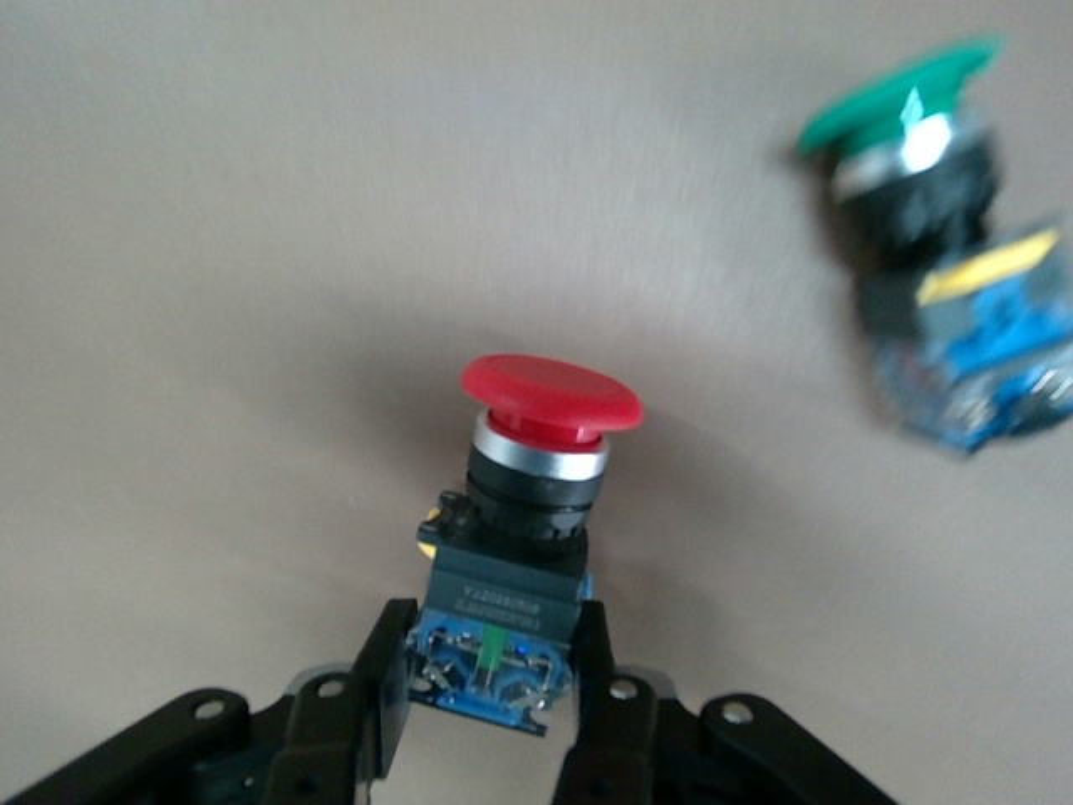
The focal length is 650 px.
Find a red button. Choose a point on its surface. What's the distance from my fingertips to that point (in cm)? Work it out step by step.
Where the fingertips would meet: at (498, 641), depth ≈ 16.4 cm
Red button: at (549, 403), depth ≈ 12.6 cm
Ahead = object depth − fingertip depth = 12.6 − 16.4 = -3.8 cm
Right of the fingertips ≈ 1.2 cm
Down from the fingertips ≈ -6.0 cm
Total distance = √(ahead² + right² + down²) = √((-3.8)² + 1.2² + (-6.0)²) = 7.2 cm
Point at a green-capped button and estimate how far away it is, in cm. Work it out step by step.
Position in the image: (874, 116)
Edges: (890, 74), (914, 125)
Size in pixels = √((914 − 890)² + (125 − 74)²) = 56 px
Real size ≈ 1.1 cm
Depth = focal length × real size / size in pixels = 650 × 1.1 / 56 = 12.8 cm
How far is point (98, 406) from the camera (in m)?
0.19
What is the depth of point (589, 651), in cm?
13.3
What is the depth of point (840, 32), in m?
0.15
